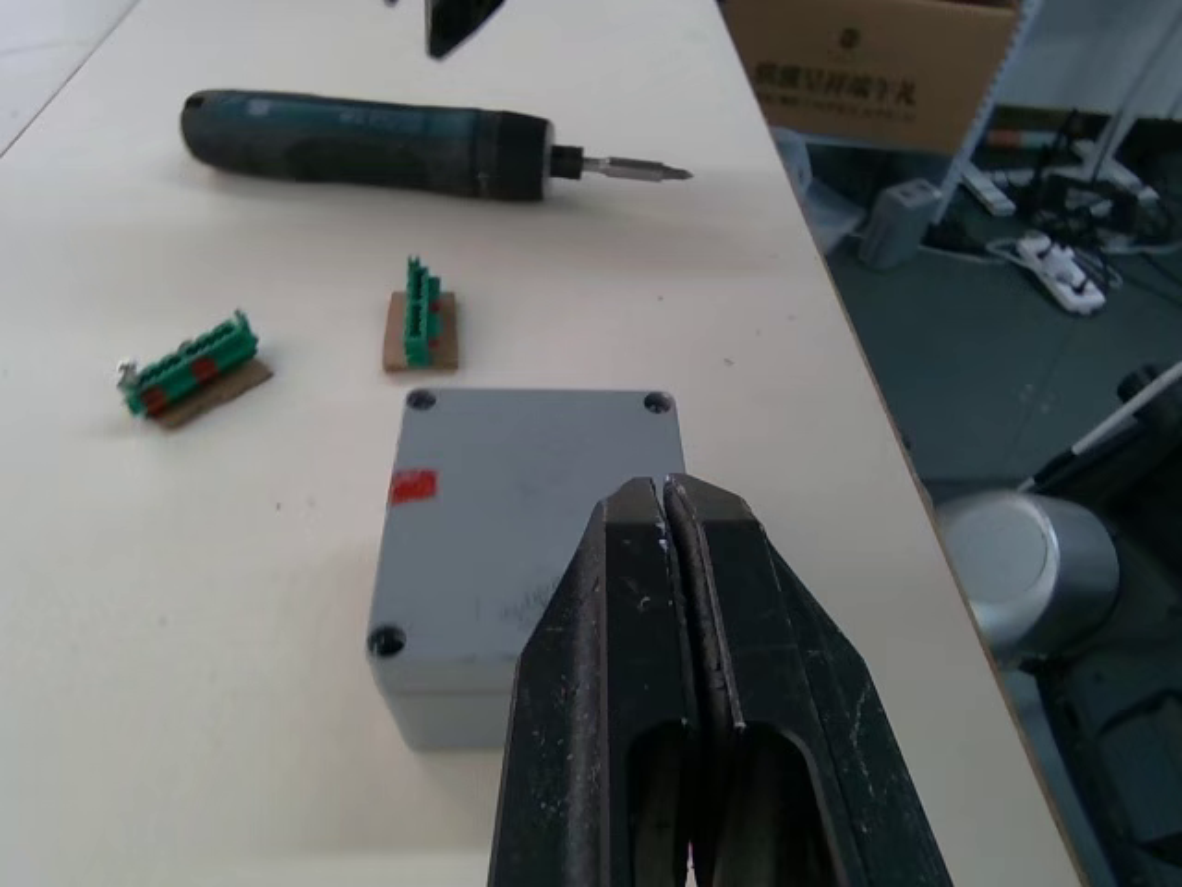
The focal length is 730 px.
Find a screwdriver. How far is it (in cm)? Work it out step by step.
Pixel: (499, 156)
Edges: (182, 125), (688, 173)
Size in the image = √((688 - 182)² + (173 - 125)²) = 508 px
Physical size ≈ 23.7 cm
Distance from the camera = focal length · physical size / size in the image = 730 · 23.7 / 508 = 34.1 cm
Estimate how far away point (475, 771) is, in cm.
18.8
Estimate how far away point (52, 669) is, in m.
0.197
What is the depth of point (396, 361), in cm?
27.5
